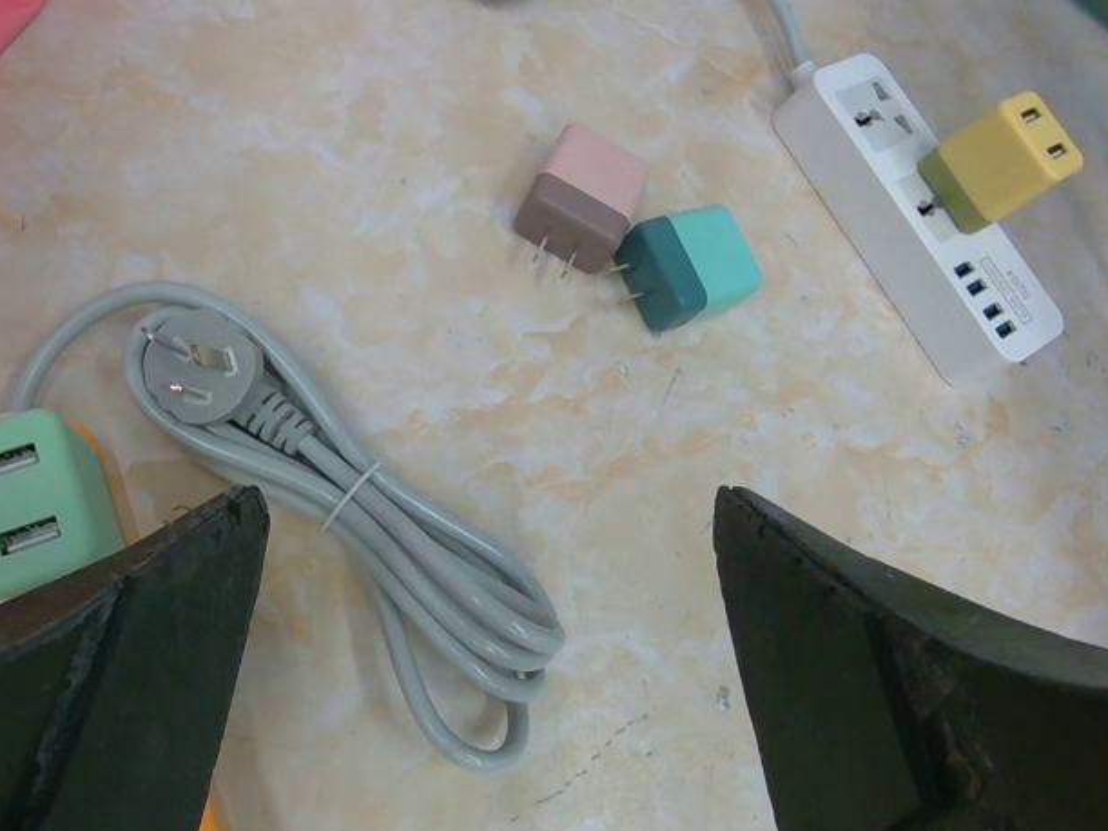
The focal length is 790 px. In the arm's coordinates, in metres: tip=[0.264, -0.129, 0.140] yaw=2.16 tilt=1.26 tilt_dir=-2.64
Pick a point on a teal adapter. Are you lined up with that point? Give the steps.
Teal adapter: pixel (40, 528)
Going straight down, the gripper lands at: (408, 585)
Offset right in the picture ≈ -0.090 m
Offset up in the picture ≈ 0.002 m
Picture right, in the arm's axes = (cos(yaw), sin(yaw)) = (cos(2.16), sin(2.16)) = (-0.556, 0.831)
Picture up, in the arm's axes = (-sin(yaw), cos(yaw)) = (-0.831, -0.556)
Move = offset right × picture right + offset up × picture up = -0.090 × (-0.556, 0.831) + 0.002 × (-0.831, -0.556) = (0.048, -0.076) m
Goal = tip + move = (0.264, -0.129) + (0.048, -0.076) = (0.312, -0.205) m
Length of the move = √(0.048² + (-0.076)²) = 0.090 m
Lined up (within 0.02 m)? 0.090 ≥ 0.02, so no
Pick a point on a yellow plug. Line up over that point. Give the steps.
Yellow plug: pixel (1010, 153)
Going straight down, the gripper lands at: (408, 585)
Offset right in the picture ≈ 0.235 m
Offset up in the picture ≈ 0.175 m
Picture right, in the arm's axes = (cos(yaw), sin(yaw)) = (cos(2.16), sin(2.16)) = (-0.556, 0.831)
Picture up, in the arm's axes = (-sin(yaw), cos(yaw)) = (-0.831, -0.556)
Move = offset right × picture right + offset up × picture up = 0.235 × (-0.556, 0.831) + 0.175 × (-0.831, -0.556) = (-0.276, 0.098) m
Goal = tip + move = (0.264, -0.129) + (-0.276, 0.098) = (-0.012, -0.031) m
Length of the move = √((-0.276)² + 0.098²) = 0.293 m
Lined up already (within 0.02 m)? 0.293 ≥ 0.02, so no
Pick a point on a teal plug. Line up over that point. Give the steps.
Teal plug: pixel (691, 271)
Going straight down, the gripper lands at: (408, 585)
Offset right in the picture ≈ 0.107 m
Offset up in the picture ≈ 0.124 m
Picture right, in the arm's axes = (cos(yaw), sin(yaw)) = (cos(2.16), sin(2.16)) = (-0.556, 0.831)
Picture up, in the arm's axes = (-sin(yaw), cos(yaw)) = (-0.831, -0.556)
Move = offset right × picture right + offset up × picture up = 0.107 × (-0.556, 0.831) + 0.124 × (-0.831, -0.556) = (-0.163, 0.020) m
Goal = tip + move = (0.264, -0.129) + (-0.163, 0.020) = (0.101, -0.109) m
Length of the move = √((-0.163)² + 0.020²) = 0.164 m
Lined up already (within 0.02 m)? 0.164 ≥ 0.02, so no
